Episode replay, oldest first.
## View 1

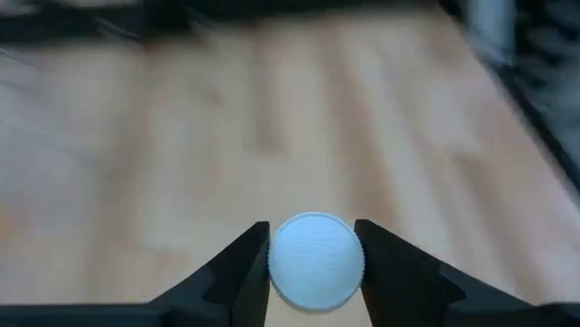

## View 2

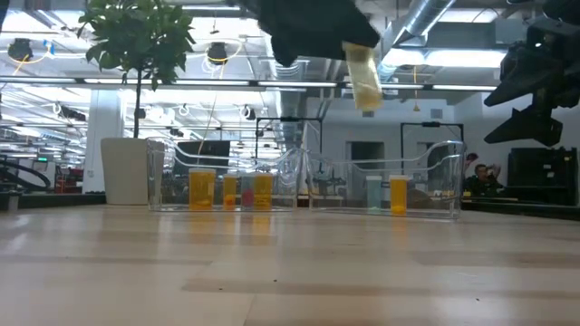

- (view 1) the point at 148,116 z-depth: 33.8 cm
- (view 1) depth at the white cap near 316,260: 9.1 cm
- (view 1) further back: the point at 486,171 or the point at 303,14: the point at 303,14
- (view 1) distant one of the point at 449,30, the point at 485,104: the point at 449,30
